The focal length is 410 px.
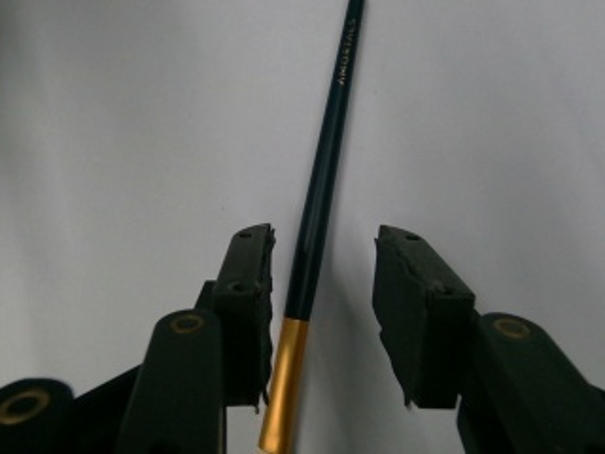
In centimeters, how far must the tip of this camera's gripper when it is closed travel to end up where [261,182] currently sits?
3.1

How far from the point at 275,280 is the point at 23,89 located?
0.115 meters

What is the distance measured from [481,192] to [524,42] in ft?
0.168

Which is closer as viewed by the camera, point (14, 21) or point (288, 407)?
point (288, 407)

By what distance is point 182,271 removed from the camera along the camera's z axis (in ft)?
0.413

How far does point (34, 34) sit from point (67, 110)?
1.39 inches

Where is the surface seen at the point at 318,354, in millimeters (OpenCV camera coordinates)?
(4, 37, 118)

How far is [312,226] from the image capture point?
0.123 m

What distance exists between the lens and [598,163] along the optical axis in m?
0.122

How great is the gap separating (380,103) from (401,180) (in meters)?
0.026

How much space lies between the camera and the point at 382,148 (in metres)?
0.128

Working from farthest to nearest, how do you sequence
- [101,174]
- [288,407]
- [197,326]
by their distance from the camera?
[101,174] > [288,407] > [197,326]

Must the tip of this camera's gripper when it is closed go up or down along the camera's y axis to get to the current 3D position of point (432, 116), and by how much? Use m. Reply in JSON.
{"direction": "up", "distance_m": 0.041}

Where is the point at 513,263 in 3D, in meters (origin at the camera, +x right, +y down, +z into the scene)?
(0.060, 0.010, 0.119)

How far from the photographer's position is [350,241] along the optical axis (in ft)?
0.406

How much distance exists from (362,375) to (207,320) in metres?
0.064

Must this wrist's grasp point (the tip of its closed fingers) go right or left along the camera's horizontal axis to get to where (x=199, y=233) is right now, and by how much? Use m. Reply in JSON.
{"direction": "left", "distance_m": 0.036}

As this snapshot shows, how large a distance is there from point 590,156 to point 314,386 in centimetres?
10.4

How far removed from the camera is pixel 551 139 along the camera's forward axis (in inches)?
4.92

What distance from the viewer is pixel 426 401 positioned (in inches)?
2.84

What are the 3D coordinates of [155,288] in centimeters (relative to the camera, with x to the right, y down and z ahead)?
(-4.6, 1.9, 12.6)

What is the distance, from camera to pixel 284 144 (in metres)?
0.131

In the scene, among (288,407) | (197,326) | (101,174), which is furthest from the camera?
(101,174)

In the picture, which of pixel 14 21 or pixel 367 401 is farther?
pixel 14 21

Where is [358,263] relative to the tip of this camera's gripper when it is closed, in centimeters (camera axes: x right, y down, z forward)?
(1.3, 0.4, 0.9)

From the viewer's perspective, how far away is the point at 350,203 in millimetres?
126
